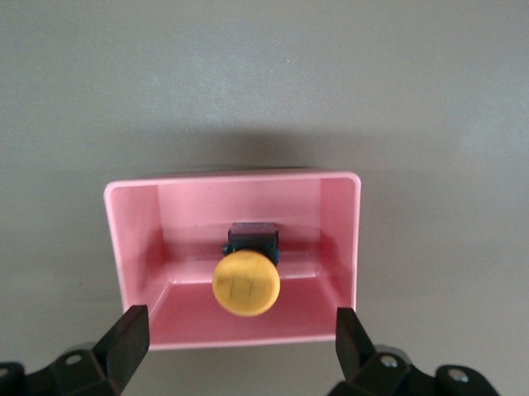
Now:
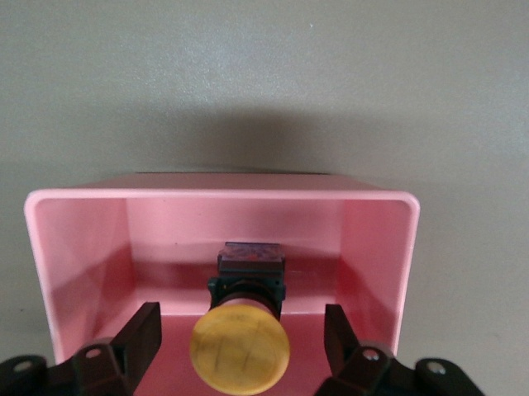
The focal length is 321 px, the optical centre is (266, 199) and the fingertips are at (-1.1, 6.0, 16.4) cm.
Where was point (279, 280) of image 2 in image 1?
[273, 244]
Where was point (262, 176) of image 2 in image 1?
[258, 170]
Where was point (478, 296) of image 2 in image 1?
[433, 259]
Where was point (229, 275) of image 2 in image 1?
[237, 242]
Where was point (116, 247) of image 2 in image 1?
[154, 229]
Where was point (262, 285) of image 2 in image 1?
[261, 247]
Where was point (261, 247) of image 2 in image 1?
[260, 225]
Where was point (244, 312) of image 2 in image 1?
[248, 255]
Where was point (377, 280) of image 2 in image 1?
[339, 240]
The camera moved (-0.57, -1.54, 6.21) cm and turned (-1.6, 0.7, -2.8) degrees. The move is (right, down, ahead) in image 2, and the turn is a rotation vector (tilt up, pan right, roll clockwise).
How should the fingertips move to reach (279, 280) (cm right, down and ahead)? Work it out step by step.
Same point in image 1: (273, 244)
Lens distortion: small
Corrected for the turn = (273, 244) rotated by (1.6, -0.7, 2.8) degrees = (267, 235)
Parallax in y = 235 - 280 = -45 px
Pixels from centre = 235 - 199 = 36 px
Depth = (focal length * move down - pixels from centre * move ahead) / parallax = (321 * (-1.54) - 36 * 6.21) / (-45) = (-494.34 - 223.56) / (-45) = -717.9 / (-45) = 16.0 cm
Right of the camera = (x - centre x) * depth / focal length = (279 - 266) * 16.0 / 321 = 0.6 cm
Down from the camera = (y - centre y) * depth / focal length = (280 - 199) * 16.0 / 321 = 4.0 cm
Offset = (right, down, depth) - fingertips = (0.6, 4.0, 16.0) - (-1.1, 6.0, 16.4) = (1.7, -2.0, -0.4) cm
Between the fingers? no
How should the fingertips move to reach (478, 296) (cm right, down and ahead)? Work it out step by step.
Same point in image 1: (433, 259)
Lens distortion: small
Corrected for the turn = (433, 259) rotated by (1.6, -0.7, 2.8) degrees = (424, 257)
Parallax in x = 424 - 478 = -54 px
Pixels from centre = 424 - 266 = 158 px
Depth = (focal length * move right - pixels from centre * move ahead) / parallax = (321 * (-0.57) - 158 * 6.21) / (-54) = (-182.97 - 981.18) / (-54) = -1164.15 / (-54) = 21.6 cm
Right of the camera ≈ 14.5 cm
Down from the camera ≈ 6.6 cm
Offset = (right, down, depth) - fingertips = (14.5, 6.6, 21.6) - (-1.1, 6.0, 16.4) = (15.6, 0.6, 5.2) cm
Between the fingers? no
